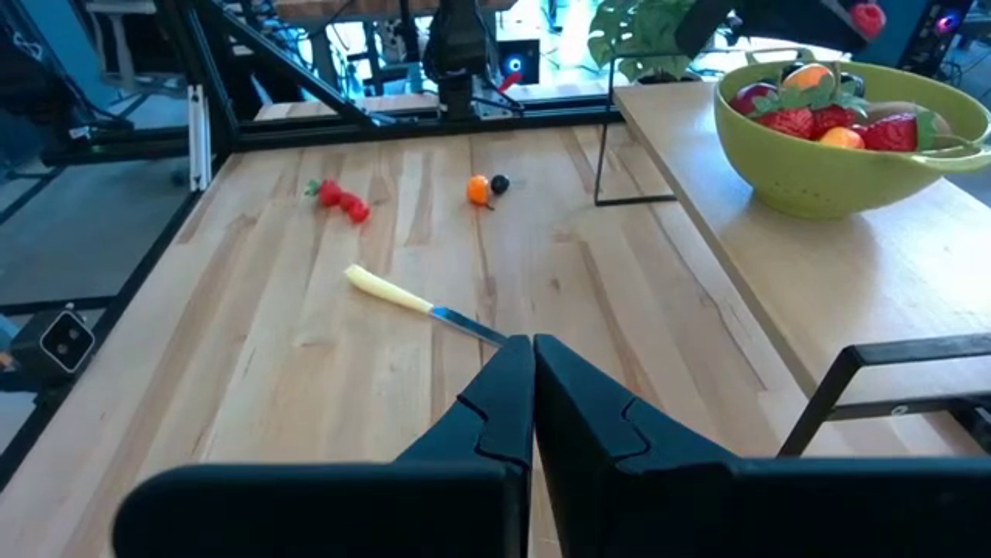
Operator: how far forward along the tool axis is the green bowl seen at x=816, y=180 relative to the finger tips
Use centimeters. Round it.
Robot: 20 cm.
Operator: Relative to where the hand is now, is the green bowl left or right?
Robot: Right.
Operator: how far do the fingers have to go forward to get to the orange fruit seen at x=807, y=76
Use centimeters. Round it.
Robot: 24 cm.
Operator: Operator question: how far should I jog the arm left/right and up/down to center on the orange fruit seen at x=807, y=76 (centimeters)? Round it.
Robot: Right by 18 cm and up by 6 cm.
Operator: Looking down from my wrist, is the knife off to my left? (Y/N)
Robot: Y.
